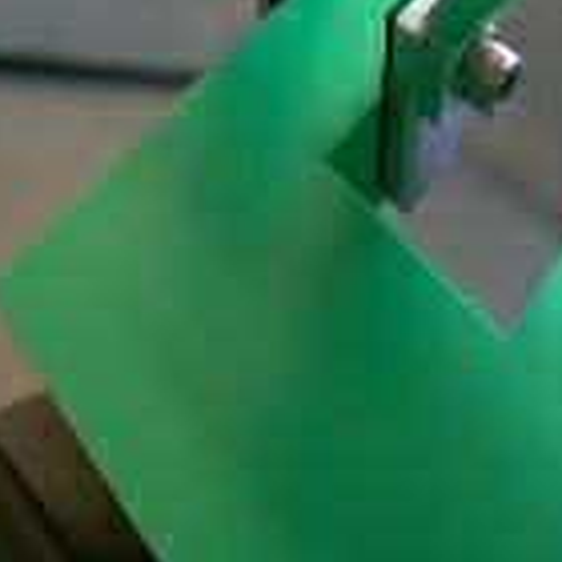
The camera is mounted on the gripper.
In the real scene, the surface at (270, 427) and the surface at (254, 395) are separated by 5 millimeters, point to point.
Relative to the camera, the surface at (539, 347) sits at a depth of 97 millimeters.
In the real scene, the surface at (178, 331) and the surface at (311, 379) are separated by 22 millimeters, point to point.
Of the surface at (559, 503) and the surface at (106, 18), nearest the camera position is the surface at (559, 503).
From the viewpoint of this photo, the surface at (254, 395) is 98 millimeters away.
